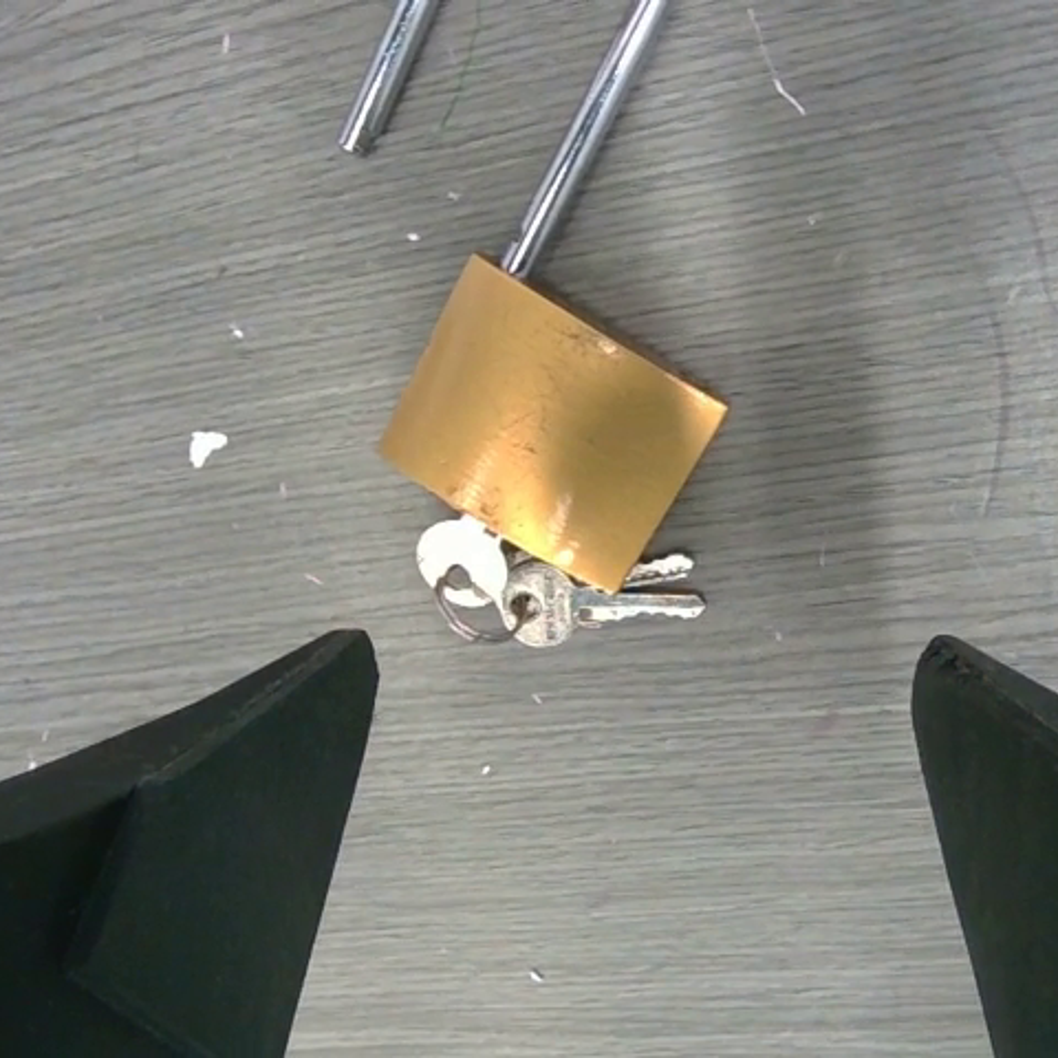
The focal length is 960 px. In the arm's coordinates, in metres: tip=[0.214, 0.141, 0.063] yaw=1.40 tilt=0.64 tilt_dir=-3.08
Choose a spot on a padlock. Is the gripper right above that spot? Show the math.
Padlock: pixel (552, 430)
Where the gripper would land: (681, 563)
Offset right in the picture ~ -0.022 m
Offset up in the picture ~ 0.030 m
Picture right, in the arm's axes = (cos(yaw), sin(yaw)) = (cos(1.40), sin(1.40)) = (0.170, 0.985)
Picture up, in the arm's axes = (-sin(yaw), cos(yaw)) = (-0.985, 0.170)
Move = offset right * picture right + offset up * picture up = -0.022 * (0.170, 0.985) + 0.030 * (-0.985, 0.170) = (-0.033, -0.017) m
New position = tip + move = (0.214, 0.141) + (-0.033, -0.017) = (0.181, 0.124) m
Length of the move = sqrt((-0.033)**2 + (-0.017)**2) = 0.037 m
Lined up (within 0.02 m)? 0.037 >= 0.02, so no
